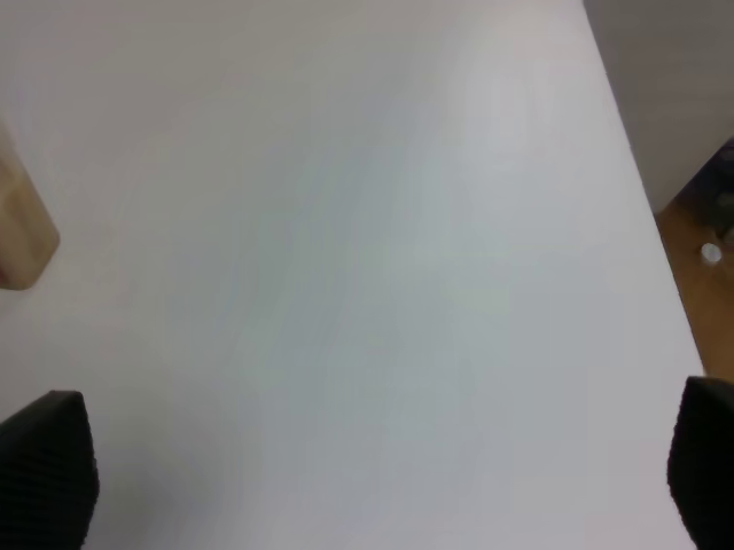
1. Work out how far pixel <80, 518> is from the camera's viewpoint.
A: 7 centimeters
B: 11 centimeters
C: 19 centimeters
B: 11 centimeters
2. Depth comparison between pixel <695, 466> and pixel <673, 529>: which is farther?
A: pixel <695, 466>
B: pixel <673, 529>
B: pixel <673, 529>
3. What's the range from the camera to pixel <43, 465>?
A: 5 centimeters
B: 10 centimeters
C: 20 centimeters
B: 10 centimeters
